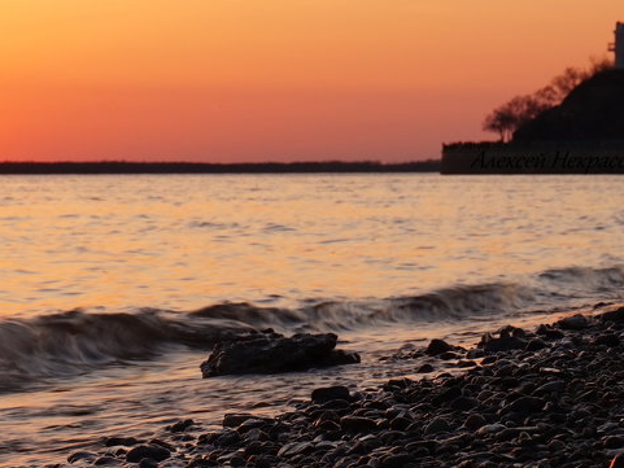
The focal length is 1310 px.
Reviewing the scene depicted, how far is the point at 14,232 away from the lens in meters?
46.6

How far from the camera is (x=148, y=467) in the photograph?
32.1 feet

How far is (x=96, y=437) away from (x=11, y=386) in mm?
4540

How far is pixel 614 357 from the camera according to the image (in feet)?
44.6

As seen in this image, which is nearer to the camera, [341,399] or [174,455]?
[174,455]

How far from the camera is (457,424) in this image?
1025 centimetres

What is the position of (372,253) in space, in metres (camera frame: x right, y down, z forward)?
(1.65, 0.55, 36.28)

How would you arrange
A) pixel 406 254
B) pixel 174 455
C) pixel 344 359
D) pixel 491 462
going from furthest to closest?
pixel 406 254 → pixel 344 359 → pixel 174 455 → pixel 491 462

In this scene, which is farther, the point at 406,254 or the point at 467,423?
the point at 406,254

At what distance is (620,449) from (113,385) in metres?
8.43

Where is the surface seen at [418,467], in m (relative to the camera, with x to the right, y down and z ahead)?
(0.71, 1.57, 8.80)

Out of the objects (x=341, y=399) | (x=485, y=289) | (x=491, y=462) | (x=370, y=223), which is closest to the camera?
(x=491, y=462)

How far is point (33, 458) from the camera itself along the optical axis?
1059 centimetres

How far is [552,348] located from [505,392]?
4.17 metres

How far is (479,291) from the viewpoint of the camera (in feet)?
84.3

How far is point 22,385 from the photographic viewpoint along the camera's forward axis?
626 inches

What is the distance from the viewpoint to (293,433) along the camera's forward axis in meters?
10.7

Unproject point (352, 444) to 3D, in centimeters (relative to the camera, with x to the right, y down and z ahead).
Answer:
(31, 160, 993)

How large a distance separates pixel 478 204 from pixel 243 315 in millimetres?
54012

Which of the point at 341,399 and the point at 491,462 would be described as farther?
the point at 341,399

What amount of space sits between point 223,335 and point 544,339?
539 centimetres

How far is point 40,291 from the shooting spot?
995 inches

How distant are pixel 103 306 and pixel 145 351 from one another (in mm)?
3439
